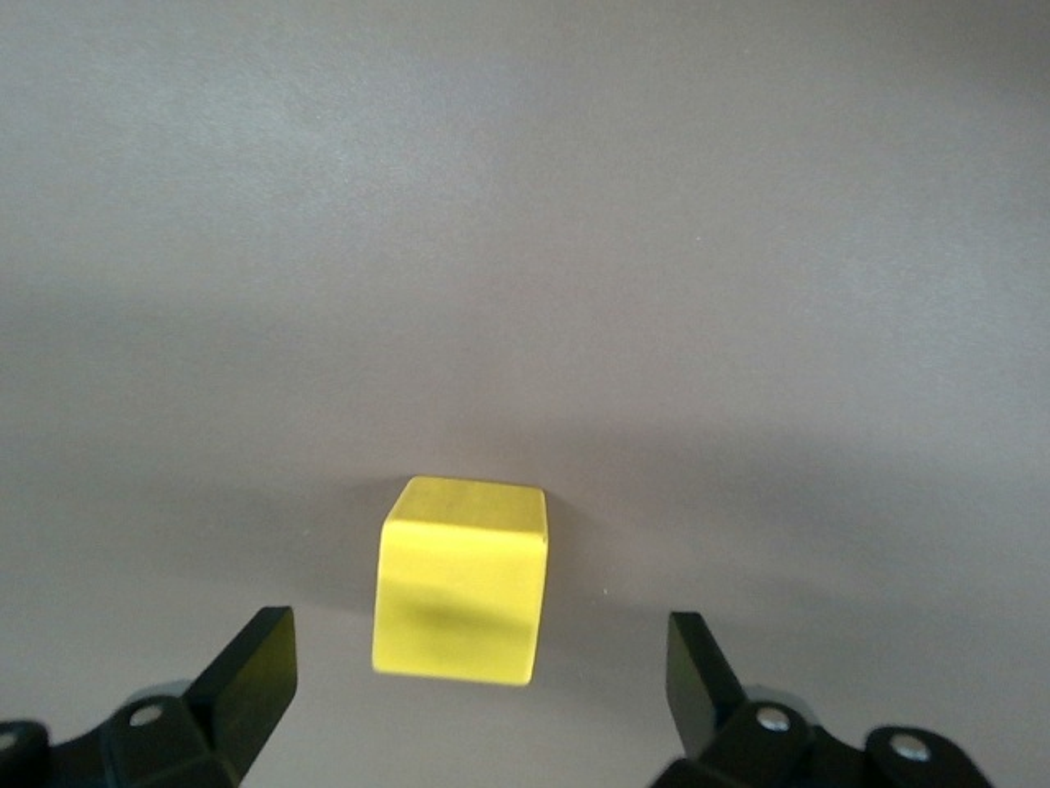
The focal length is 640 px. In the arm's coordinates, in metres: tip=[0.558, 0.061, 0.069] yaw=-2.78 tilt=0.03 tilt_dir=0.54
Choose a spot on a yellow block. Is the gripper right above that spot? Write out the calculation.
Yellow block: pixel (465, 542)
Spot straight below the gripper: (493, 593)
Error right in the image ≈ -0.007 m
Error up in the image ≈ 0.015 m
Image right, in the arm's axes = (cos(yaw), sin(yaw)) = (cos(-2.78), sin(-2.78)) = (-0.935, -0.354)
Image up, in the arm's axes = (-sin(yaw), cos(yaw)) = (0.354, -0.935)
Move = error right * image right + error up * image up = -0.007 * (-0.935, -0.354) + 0.015 * (0.354, -0.935) = (0.012, -0.012) m
New position = tip + move = (0.558, 0.061) + (0.012, -0.012) = (0.570, 0.049) m
Distance to move = sqrt(0.012^2 + (-0.012)^2) = 0.017 m
Lined up (within 0.02 m)? 0.017 < 0.02, so yes
